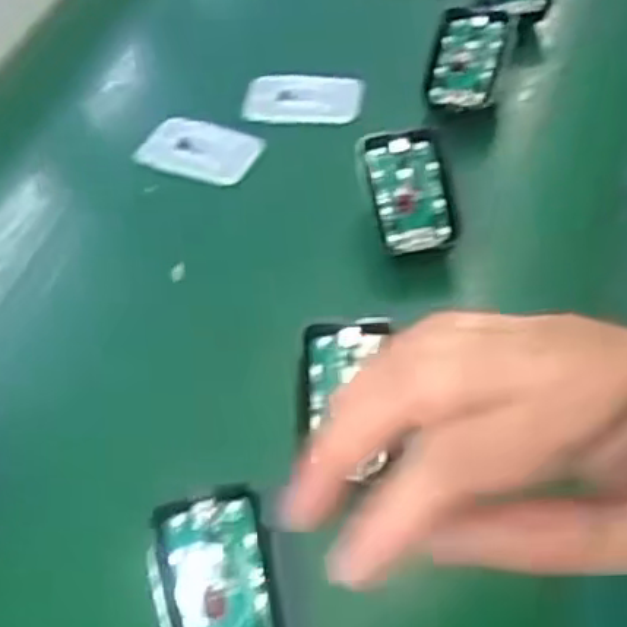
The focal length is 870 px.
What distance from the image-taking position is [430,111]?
0.496 m

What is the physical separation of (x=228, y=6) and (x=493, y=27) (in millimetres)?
438

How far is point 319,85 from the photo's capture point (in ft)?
1.772

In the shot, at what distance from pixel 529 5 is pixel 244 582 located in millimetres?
410

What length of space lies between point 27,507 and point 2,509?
1.3 centimetres

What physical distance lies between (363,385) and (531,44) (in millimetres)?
409

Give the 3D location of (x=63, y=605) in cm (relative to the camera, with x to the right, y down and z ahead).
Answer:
(-14.0, 16.4, 47.5)

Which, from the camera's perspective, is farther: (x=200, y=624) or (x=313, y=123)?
(x=313, y=123)

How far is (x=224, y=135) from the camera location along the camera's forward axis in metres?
0.514

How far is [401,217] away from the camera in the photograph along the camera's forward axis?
43.7 cm

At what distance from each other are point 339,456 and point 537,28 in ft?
1.390

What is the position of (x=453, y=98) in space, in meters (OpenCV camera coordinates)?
(0.079, -0.121, 0.498)

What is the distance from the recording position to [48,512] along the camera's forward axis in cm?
47.4

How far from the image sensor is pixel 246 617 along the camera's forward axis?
0.309 meters

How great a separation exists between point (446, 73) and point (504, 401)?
33.3 centimetres

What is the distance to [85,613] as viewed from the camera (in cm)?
47.9

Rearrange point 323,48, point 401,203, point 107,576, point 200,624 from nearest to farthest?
1. point 200,624
2. point 401,203
3. point 107,576
4. point 323,48

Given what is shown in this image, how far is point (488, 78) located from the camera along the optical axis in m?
0.504

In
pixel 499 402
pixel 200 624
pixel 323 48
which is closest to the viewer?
pixel 499 402

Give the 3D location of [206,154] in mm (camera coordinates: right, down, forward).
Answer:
(-62, -92, 503)

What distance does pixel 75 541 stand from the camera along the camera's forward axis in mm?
478
